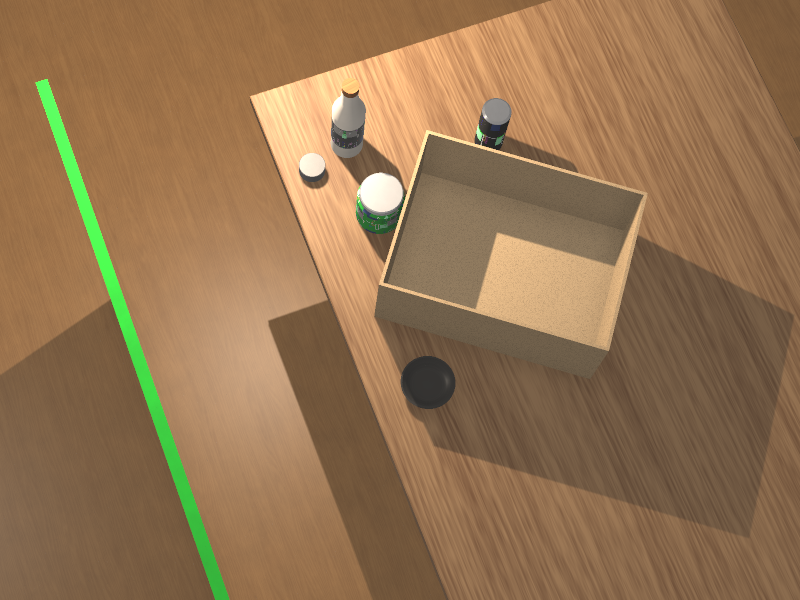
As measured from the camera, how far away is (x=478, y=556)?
2.50 meters

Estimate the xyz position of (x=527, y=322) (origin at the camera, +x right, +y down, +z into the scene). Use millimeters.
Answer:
(229, 40, 2636)

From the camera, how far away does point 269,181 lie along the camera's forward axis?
3.58 metres

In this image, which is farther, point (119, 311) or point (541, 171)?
point (541, 171)

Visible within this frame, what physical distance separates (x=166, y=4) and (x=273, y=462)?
3.992 feet

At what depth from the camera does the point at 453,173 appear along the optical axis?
105.66 inches

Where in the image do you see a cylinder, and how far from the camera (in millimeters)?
(312, 167), 2685 millimeters

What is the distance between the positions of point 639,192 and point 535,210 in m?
0.23

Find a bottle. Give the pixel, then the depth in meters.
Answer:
(348, 121), 2.585 meters

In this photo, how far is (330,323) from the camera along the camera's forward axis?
3474 millimetres

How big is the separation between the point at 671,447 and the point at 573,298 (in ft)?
1.04

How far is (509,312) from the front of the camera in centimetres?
264.0

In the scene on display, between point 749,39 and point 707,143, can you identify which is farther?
point 749,39

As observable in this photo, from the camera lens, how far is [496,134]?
2658mm

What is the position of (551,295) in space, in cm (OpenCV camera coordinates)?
(27.4, -0.8, 265.6)

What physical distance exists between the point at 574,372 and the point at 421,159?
1.521ft

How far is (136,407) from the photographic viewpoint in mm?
3378

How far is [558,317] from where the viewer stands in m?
2.64

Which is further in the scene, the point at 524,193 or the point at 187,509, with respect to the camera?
the point at 524,193
